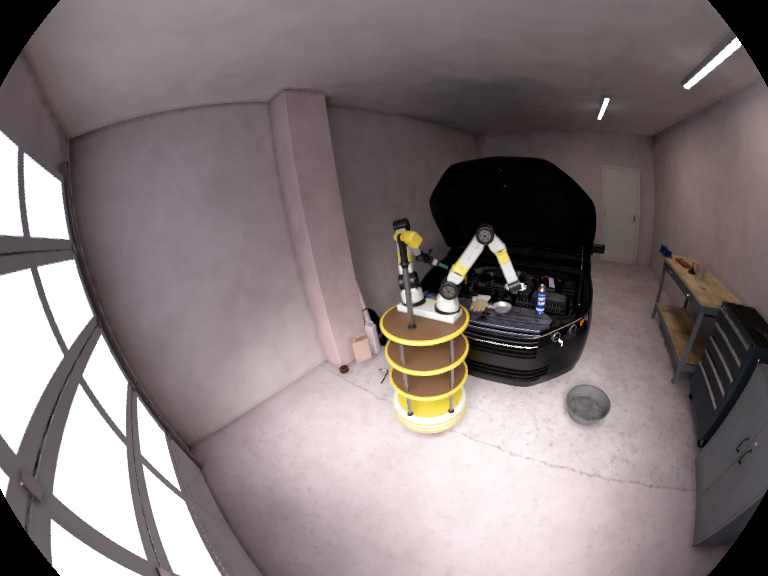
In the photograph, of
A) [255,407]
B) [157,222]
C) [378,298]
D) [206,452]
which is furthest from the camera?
[378,298]

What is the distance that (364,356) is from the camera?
273.8cm

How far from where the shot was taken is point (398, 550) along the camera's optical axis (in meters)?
0.940

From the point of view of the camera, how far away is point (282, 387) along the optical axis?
96.82 inches

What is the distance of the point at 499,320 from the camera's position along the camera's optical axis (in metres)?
1.781

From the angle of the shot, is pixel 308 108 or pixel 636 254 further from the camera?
pixel 636 254

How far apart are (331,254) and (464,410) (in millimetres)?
1778

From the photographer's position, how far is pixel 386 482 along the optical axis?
55.68 inches

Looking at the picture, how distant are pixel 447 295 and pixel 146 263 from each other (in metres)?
2.156

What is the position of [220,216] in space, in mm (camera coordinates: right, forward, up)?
(-1334, 1789, 584)

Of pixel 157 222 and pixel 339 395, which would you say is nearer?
pixel 157 222

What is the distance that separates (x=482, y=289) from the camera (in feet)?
7.547

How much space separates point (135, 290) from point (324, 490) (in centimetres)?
198.4

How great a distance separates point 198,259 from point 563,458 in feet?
10.156

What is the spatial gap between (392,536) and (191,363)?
1.977m

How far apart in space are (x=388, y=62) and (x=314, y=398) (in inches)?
119.60

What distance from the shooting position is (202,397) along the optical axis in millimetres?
1791

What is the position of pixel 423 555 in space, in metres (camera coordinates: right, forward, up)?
(0.219, 0.889, -1.482)

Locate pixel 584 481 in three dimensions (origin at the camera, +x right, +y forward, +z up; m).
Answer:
(1.310, 1.004, -1.264)

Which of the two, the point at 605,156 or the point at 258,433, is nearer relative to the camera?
the point at 258,433

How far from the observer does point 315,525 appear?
1119 mm

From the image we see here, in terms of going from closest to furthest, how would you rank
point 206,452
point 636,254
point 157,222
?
1. point 157,222
2. point 206,452
3. point 636,254

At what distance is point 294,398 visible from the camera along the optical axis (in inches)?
90.90
